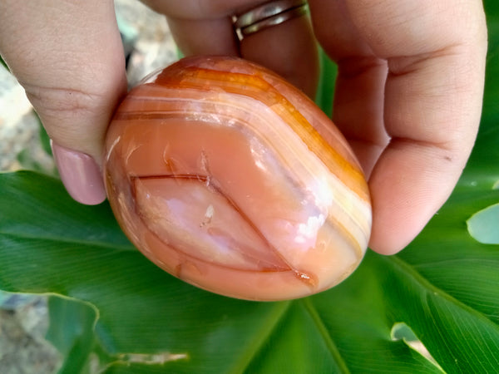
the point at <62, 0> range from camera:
0.135 m.
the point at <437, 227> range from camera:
0.199 m.
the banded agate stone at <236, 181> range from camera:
0.142 m.
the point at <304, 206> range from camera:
0.145 m.
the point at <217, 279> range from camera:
0.155 m.
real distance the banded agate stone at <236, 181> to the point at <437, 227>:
0.081 m.
